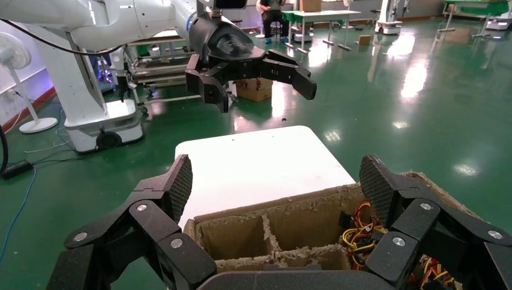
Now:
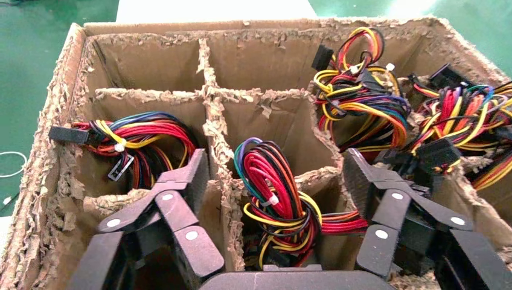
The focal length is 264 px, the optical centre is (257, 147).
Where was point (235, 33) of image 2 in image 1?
[283, 206]
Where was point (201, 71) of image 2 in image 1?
[268, 239]
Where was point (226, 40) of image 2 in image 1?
[278, 211]
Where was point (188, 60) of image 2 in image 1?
[254, 227]
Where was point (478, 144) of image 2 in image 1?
hidden
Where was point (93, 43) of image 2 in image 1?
[199, 228]
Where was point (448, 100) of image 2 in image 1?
hidden
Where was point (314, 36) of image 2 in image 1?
[335, 199]
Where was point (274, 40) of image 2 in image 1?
[309, 206]
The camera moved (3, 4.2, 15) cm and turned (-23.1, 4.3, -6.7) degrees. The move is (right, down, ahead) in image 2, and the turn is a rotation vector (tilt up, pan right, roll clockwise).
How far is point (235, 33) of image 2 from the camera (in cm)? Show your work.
Match in image 1: (283, 206)
Lens distortion: small
With the camera's turn undone = (283, 206) rotated by (23.1, -4.3, 6.7) degrees = (262, 100)
Disparity in y = 100 - 33 = 67 px
Pixels from centre = 100 - 147 = -47 px
Depth = (focal length * move down - pixels from centre * move ahead) / disparity = (264 * 4.2 - (-47) * 15) / 67 = (1108.8 - (-705)) / 67 = 1813.8 / 67 = 27.1 cm
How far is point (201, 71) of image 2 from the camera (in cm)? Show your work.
Match in image 1: (268, 239)
Lens distortion: small
With the camera's turn undone = (268, 239) rotated by (23.1, -4.3, 6.7) degrees = (244, 129)
Disparity in y = 129 - 71 = 58 px
Pixels from centre = 129 - 147 = -18 px
Depth = (focal length * move down - pixels from centre * move ahead) / disparity = (264 * 4.2 - (-18) * 15) / 58 = (1108.8 - (-270)) / 58 = 1378.8 / 58 = 23.8 cm
